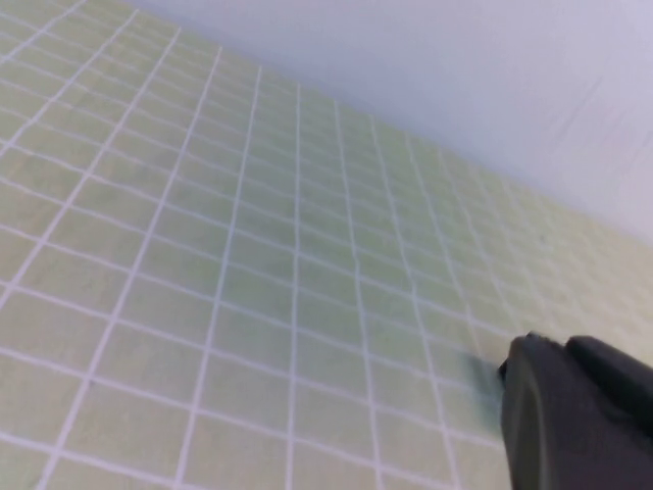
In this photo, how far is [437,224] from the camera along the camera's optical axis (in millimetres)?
601

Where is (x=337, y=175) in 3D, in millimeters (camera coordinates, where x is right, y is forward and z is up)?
(14, 589, 75)

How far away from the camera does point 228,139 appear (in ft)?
1.788

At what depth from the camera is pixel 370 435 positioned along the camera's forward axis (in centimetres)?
32.8

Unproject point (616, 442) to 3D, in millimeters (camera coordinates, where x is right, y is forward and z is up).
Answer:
(35, 74, -23)

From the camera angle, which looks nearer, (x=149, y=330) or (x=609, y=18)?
(x=149, y=330)

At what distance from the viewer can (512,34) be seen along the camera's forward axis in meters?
0.724

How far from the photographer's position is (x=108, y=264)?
0.347 m

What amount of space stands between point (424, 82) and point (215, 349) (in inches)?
21.03

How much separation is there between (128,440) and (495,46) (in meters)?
0.637

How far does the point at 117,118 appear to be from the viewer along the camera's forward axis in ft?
1.599

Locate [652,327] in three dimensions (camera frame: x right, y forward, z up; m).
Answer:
(0.333, 0.628, -0.075)

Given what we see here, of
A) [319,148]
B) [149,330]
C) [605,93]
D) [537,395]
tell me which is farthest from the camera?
[605,93]

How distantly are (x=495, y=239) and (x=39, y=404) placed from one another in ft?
1.580

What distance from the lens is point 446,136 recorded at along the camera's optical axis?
800 millimetres

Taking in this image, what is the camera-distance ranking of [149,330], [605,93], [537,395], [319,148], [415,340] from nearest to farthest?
[537,395], [149,330], [415,340], [319,148], [605,93]

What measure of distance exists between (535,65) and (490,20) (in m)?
0.082

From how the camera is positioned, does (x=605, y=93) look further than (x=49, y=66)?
Yes

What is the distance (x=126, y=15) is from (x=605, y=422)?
28.08 inches

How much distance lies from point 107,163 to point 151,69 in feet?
0.665

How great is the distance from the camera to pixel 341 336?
387 millimetres

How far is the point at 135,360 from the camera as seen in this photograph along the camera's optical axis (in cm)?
30.0

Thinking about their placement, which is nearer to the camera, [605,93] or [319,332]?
[319,332]
